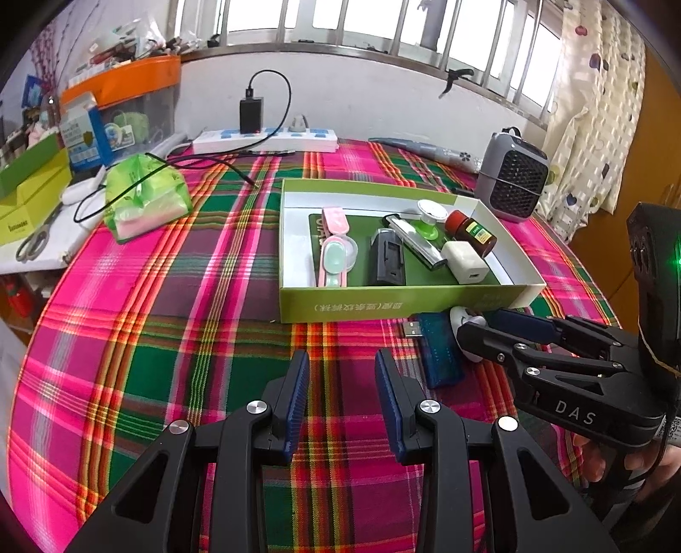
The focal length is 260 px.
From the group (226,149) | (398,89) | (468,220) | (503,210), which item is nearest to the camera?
(468,220)

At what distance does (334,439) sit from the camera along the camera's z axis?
12.8 centimetres

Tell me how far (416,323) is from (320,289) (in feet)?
0.254

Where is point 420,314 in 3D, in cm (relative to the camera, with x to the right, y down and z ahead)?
(5.9, 1.9, 18.4)

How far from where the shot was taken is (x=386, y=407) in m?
0.088

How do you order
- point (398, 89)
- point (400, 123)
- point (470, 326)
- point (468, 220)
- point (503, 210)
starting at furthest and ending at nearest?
1. point (400, 123)
2. point (398, 89)
3. point (503, 210)
4. point (468, 220)
5. point (470, 326)

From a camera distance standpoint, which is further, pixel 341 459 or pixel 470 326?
pixel 470 326

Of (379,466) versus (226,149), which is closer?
(379,466)

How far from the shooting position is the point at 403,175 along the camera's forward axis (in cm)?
39.4

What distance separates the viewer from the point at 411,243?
24.1 cm

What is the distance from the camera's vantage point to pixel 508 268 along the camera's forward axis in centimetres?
24.9

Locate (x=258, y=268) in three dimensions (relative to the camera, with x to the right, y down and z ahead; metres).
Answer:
(-0.065, -0.017, 0.205)

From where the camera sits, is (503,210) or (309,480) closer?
(309,480)

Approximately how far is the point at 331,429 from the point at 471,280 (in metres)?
0.180

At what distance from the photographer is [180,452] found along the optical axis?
0.173ft

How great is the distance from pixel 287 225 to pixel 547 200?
29.05 inches

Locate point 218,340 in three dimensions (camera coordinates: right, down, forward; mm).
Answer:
(-80, 34, 158)

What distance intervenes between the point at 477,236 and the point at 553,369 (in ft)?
0.585

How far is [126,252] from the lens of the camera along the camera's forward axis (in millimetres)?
196

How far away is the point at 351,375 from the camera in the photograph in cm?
15.6

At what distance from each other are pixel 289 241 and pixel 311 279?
5.0 centimetres

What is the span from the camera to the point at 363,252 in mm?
233

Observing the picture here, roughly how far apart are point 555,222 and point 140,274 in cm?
120.0
